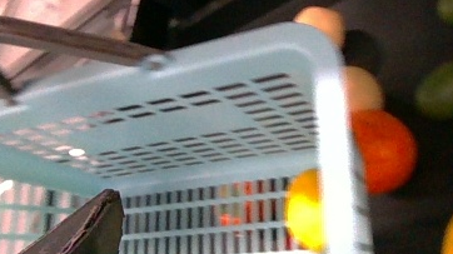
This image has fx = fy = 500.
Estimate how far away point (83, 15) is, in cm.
111.9
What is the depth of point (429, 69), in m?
0.632
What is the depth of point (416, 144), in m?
0.597
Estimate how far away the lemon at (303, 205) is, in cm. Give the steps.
True size ≈ 6.7 cm
Edges: (301, 174), (306, 248)
Size in pixels = sqrt((306 - 301)^2 + (248 - 174)^2) = 74 px
Depth = focal length * true size / size in pixels = 500 * 6.7 / 74 = 45.3 cm
